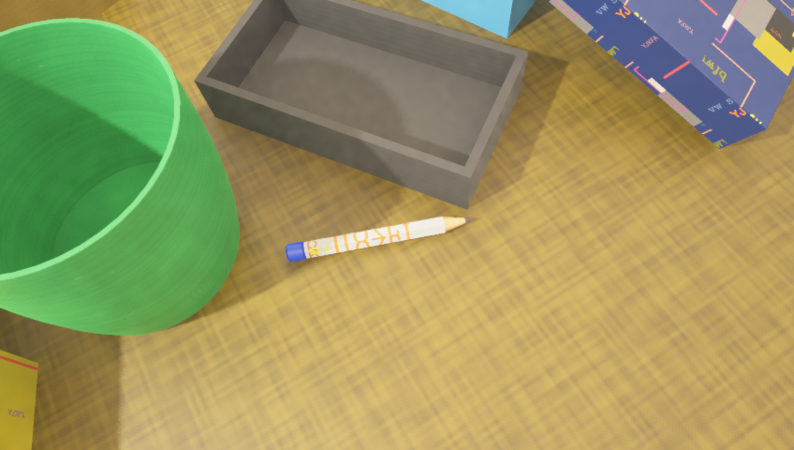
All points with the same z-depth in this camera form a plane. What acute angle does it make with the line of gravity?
64°
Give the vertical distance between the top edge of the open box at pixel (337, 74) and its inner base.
2.5cm
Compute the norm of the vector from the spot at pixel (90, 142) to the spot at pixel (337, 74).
12.6cm
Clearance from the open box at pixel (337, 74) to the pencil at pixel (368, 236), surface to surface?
0.7cm
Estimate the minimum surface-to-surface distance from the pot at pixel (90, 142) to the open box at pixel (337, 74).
2.7cm
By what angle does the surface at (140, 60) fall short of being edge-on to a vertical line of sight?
1°
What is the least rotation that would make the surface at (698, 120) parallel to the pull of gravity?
0°
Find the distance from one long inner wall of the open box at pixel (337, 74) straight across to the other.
6.7cm
